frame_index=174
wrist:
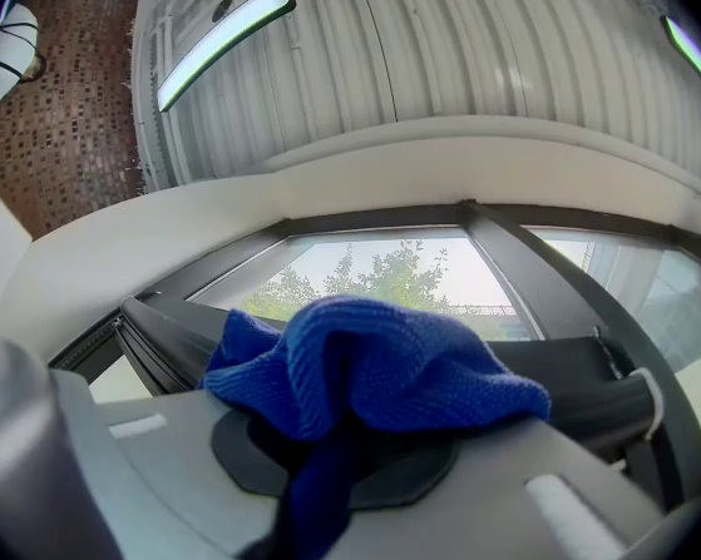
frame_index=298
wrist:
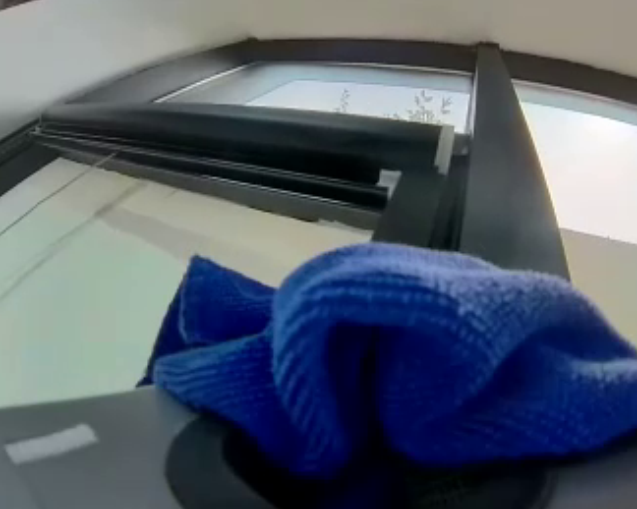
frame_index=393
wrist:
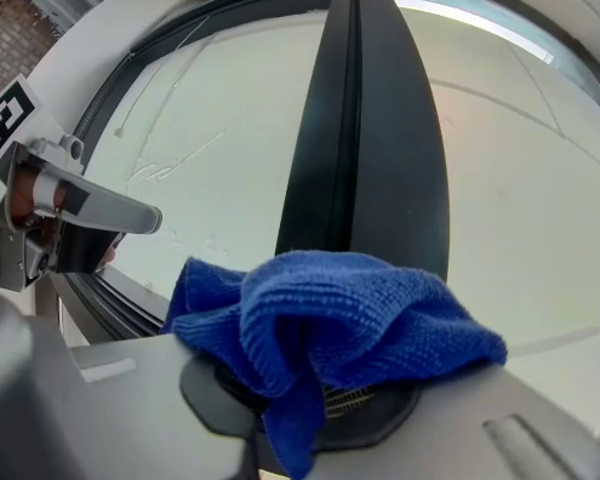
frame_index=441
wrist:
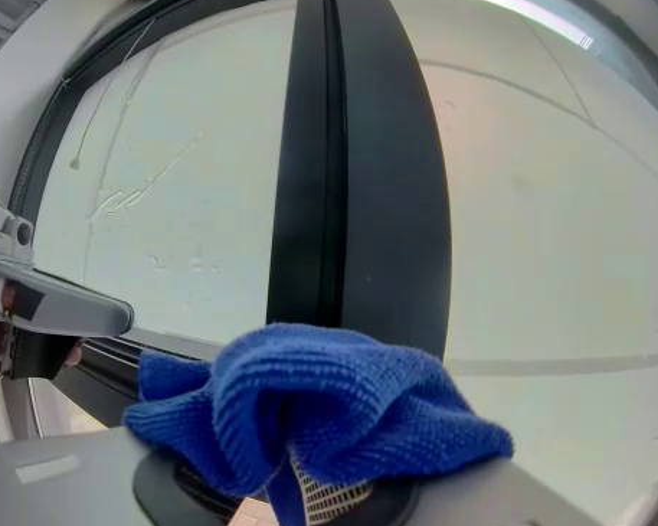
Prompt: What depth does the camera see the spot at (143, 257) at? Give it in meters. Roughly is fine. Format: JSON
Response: {"result_m": 0.24}

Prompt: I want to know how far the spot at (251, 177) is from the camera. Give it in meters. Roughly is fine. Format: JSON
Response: {"result_m": 0.25}

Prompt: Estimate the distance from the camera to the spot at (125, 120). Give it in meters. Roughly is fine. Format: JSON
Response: {"result_m": 0.30}

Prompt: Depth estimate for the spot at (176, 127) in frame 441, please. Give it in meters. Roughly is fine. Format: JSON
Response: {"result_m": 0.27}

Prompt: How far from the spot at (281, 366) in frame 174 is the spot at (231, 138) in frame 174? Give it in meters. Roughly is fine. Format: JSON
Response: {"result_m": 1.82}

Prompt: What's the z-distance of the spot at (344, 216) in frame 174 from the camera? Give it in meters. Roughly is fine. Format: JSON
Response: {"result_m": 0.94}

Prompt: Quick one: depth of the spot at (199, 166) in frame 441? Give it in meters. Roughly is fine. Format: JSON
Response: {"result_m": 0.26}

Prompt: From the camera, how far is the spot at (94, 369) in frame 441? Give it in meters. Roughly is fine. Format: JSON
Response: {"result_m": 0.14}

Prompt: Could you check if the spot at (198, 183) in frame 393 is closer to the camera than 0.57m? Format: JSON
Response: {"result": true}

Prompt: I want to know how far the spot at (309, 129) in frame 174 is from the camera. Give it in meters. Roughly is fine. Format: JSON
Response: {"result_m": 0.99}

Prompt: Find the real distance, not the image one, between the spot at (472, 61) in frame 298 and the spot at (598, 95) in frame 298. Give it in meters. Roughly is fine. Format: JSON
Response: {"result_m": 0.44}

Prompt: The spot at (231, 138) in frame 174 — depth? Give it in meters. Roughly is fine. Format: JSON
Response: {"result_m": 1.13}

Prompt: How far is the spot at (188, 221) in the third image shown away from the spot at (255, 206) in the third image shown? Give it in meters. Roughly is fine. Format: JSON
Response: {"result_m": 0.11}

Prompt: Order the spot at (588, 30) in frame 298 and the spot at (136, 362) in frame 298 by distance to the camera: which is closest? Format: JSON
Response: {"result": "spot at (136, 362) in frame 298"}

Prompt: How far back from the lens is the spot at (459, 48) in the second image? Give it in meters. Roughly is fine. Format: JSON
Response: {"result_m": 0.76}

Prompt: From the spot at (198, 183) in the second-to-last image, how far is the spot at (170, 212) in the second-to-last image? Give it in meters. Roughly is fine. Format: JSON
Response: {"result_m": 0.07}

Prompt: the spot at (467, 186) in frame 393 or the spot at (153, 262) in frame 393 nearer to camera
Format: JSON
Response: {"result": "spot at (467, 186) in frame 393"}

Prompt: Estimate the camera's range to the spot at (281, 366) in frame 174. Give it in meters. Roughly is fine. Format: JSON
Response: {"result_m": 0.07}

